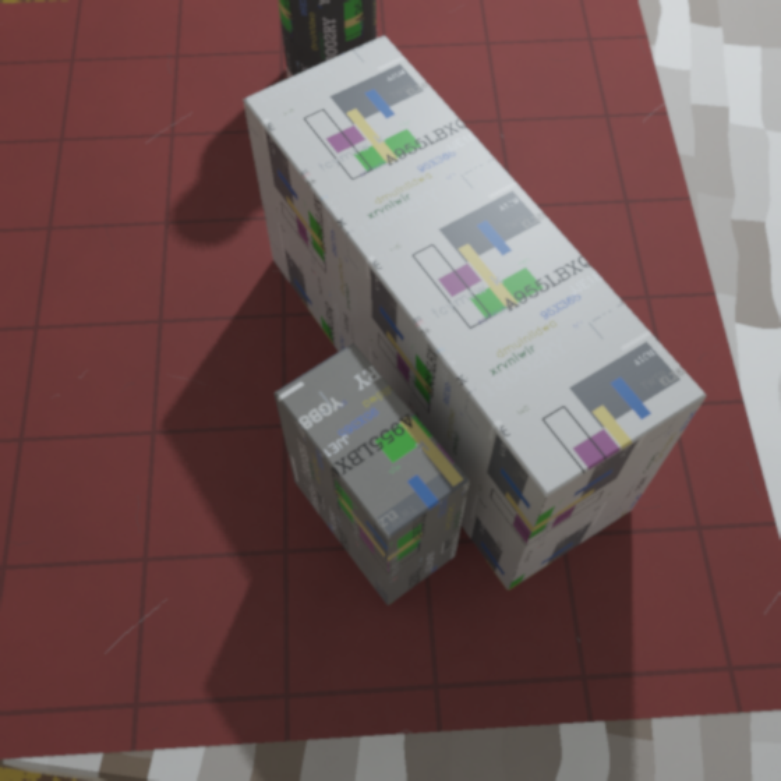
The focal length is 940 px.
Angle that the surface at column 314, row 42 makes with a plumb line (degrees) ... 0°
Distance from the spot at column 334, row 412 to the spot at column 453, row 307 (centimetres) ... 5.6cm
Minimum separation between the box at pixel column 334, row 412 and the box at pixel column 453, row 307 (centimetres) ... 1.0cm
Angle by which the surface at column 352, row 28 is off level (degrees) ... 90°
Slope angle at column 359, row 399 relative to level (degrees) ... 0°
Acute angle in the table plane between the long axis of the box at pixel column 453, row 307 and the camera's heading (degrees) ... 33°
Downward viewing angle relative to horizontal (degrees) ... 62°
